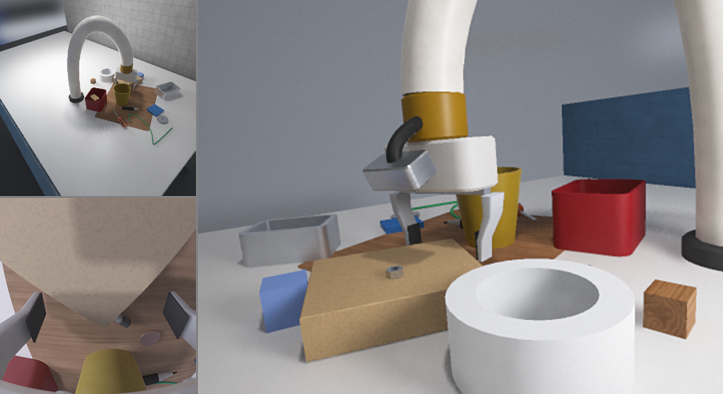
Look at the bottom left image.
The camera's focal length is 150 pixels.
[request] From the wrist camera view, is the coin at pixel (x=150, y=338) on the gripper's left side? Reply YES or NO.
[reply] NO
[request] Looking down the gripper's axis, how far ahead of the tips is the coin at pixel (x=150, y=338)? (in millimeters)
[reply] 14 millimeters
